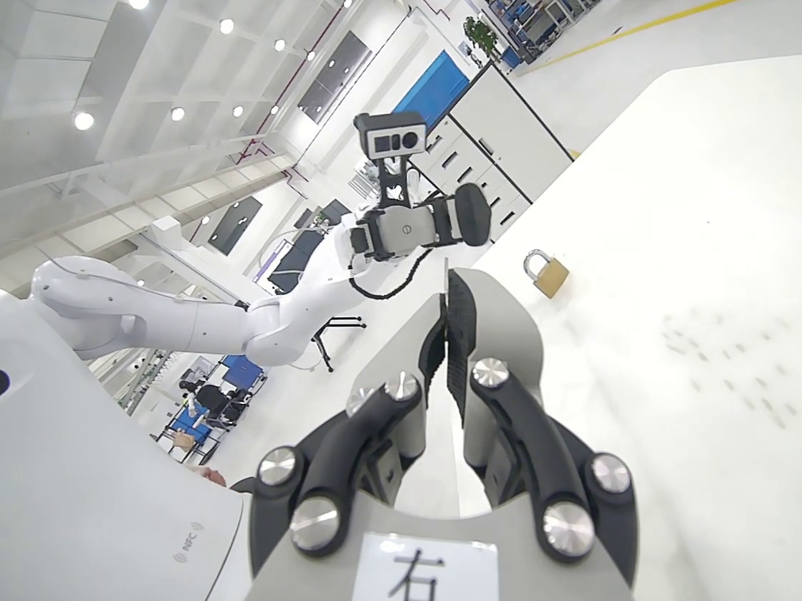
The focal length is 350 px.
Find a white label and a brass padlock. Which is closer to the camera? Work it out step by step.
White label: at (410, 581), depth ≈ 5.2 cm
Brass padlock: at (553, 273), depth ≈ 43.8 cm
Depths: 5.2 < 43.8
Closer to the camera: white label
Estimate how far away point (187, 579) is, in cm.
29.9
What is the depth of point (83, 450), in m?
0.303
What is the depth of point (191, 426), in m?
4.413
